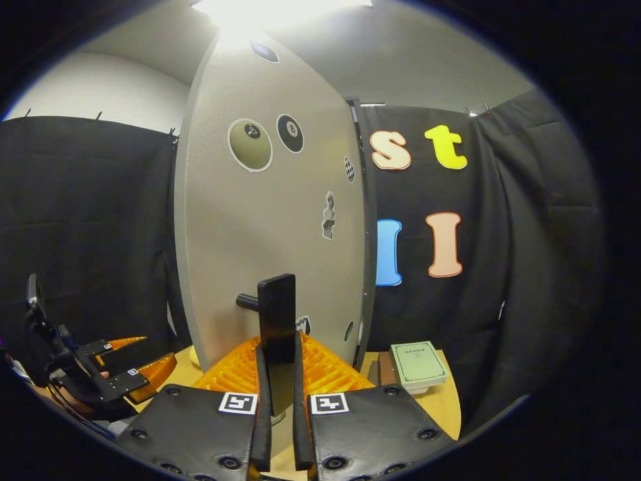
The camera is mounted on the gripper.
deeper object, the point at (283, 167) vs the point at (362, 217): the point at (362, 217)
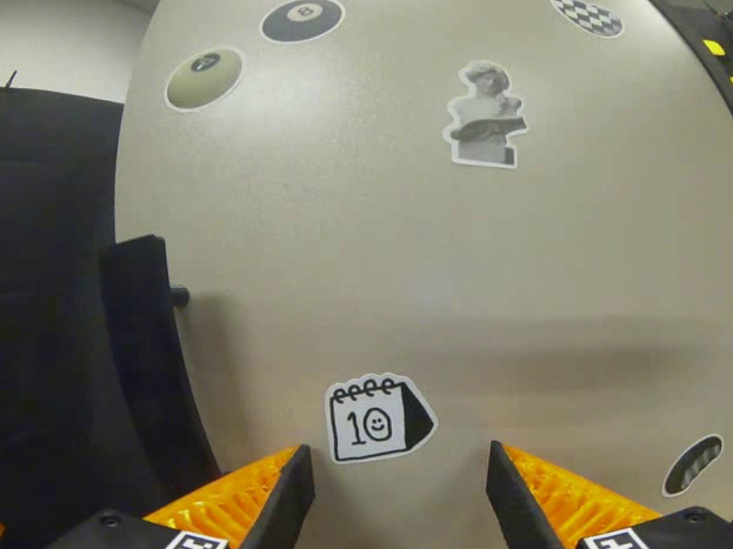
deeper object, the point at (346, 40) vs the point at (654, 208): the point at (346, 40)
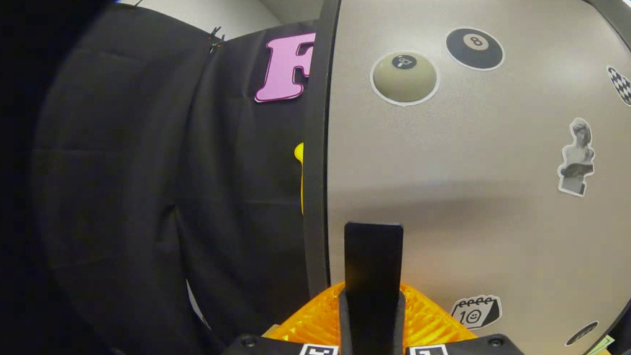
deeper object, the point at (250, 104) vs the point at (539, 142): the point at (250, 104)
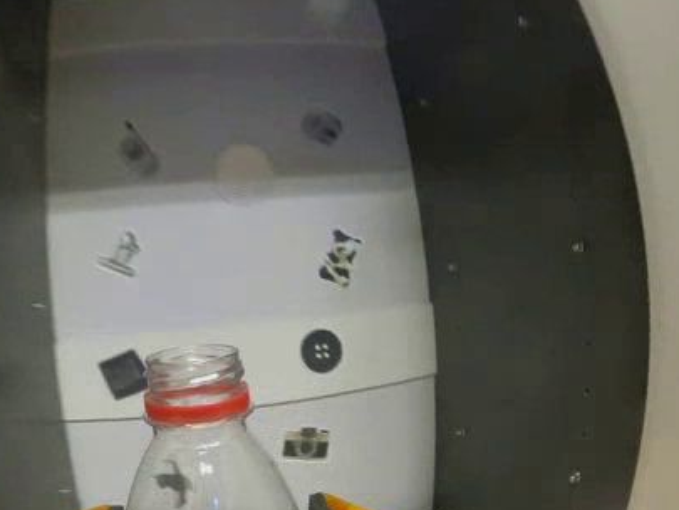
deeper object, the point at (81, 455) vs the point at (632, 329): the point at (81, 455)
